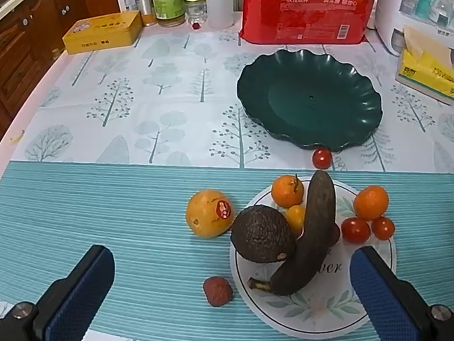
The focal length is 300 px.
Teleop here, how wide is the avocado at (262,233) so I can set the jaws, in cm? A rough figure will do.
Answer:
6 centimetres
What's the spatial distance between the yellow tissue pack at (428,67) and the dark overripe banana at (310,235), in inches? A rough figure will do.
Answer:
18 inches
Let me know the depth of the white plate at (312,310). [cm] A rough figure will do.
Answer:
28 centimetres
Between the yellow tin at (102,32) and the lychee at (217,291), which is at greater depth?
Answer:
the yellow tin
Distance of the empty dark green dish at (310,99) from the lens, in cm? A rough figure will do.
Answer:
47 centimetres
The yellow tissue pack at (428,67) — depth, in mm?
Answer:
460 millimetres
